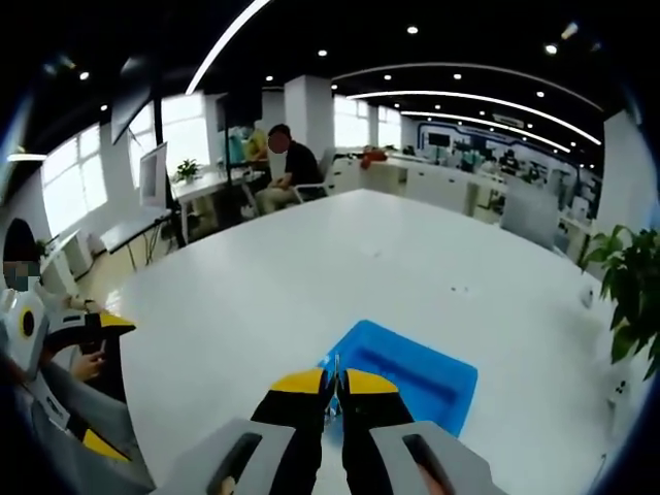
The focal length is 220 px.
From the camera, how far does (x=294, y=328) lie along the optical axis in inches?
12.97

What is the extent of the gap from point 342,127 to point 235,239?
5.503 m

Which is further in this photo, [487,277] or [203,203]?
[203,203]

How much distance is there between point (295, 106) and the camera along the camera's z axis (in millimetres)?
3268

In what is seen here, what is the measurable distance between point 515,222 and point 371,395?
154.3 cm

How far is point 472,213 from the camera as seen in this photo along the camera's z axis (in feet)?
8.682

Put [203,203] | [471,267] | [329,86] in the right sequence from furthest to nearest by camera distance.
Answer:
[329,86] > [203,203] > [471,267]

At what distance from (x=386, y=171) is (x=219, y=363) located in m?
3.420

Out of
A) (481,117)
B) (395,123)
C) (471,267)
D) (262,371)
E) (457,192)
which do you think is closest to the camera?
(262,371)

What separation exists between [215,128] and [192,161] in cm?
154.0

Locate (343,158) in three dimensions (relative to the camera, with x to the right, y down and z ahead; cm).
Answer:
(17.1, -162.7, 307.9)

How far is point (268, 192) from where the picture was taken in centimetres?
185.2

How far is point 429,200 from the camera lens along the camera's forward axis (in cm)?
239.4

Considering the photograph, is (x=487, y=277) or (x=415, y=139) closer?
(x=487, y=277)

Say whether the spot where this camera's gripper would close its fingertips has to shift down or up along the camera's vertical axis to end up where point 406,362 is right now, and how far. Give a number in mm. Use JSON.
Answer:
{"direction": "down", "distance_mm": 65}

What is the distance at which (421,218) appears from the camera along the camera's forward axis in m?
0.753

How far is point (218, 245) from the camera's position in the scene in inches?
23.20

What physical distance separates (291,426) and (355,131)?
20.595ft

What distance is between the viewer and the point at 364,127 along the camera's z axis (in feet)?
17.250

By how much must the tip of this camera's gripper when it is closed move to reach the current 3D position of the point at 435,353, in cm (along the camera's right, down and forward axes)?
(11.6, 4.3, 9.3)

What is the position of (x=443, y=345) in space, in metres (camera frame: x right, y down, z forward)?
(0.170, 0.125, 0.285)

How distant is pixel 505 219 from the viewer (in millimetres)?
1070

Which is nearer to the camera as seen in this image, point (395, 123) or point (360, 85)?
point (360, 85)

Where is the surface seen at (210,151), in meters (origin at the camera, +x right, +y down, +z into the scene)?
(-2.398, -2.219, 3.379)

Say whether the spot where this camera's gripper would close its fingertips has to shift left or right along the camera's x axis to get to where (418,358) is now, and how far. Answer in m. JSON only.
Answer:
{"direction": "right", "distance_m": 0.101}

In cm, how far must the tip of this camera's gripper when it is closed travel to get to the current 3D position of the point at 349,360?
15.8

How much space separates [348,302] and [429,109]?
6617 mm
